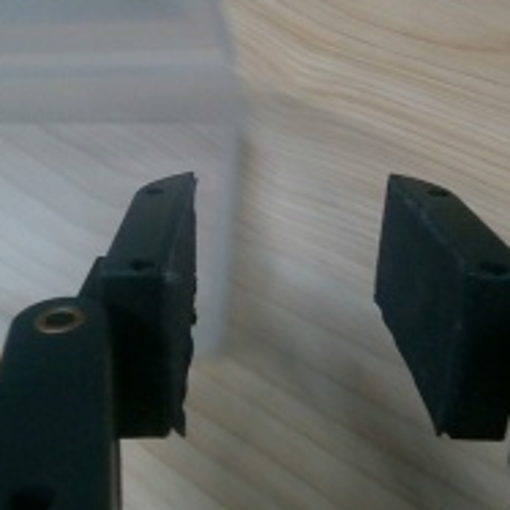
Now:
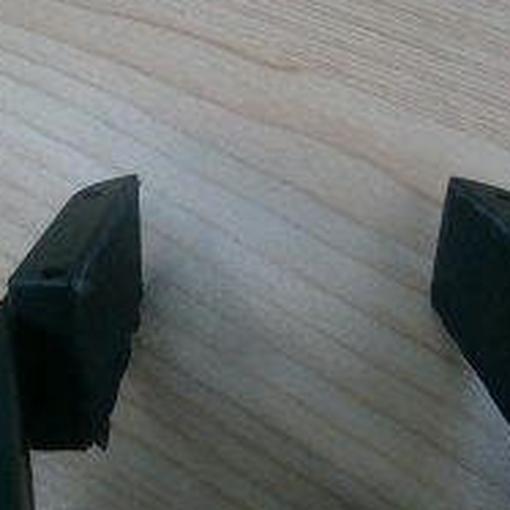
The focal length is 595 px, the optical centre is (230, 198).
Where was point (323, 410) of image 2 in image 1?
out of view
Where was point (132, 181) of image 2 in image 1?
on the gripper
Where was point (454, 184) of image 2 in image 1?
on the gripper
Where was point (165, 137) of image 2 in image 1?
out of view
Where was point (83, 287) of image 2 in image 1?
on the gripper
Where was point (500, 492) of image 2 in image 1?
out of view
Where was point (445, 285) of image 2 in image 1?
on the gripper
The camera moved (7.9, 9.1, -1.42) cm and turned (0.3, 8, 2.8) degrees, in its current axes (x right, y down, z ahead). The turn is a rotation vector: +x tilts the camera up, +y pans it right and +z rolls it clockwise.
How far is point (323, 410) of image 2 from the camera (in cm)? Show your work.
Same point in image 1: out of view, so can't triangulate
Depth ≈ 9.9 cm
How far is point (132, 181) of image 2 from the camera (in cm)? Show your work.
Same point in image 1: it moves with the camera, so can't triangulate
Depth ≈ 9.2 cm
